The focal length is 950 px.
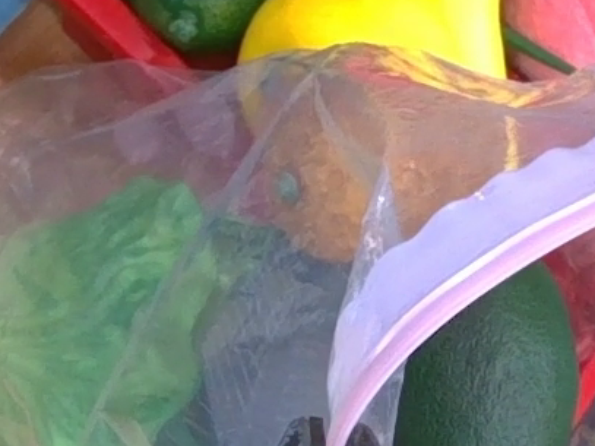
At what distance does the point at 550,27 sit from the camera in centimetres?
38.7

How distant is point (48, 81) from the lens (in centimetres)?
38.3

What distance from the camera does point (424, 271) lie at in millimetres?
137

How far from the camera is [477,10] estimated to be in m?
0.366

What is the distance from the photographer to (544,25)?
15.24 inches
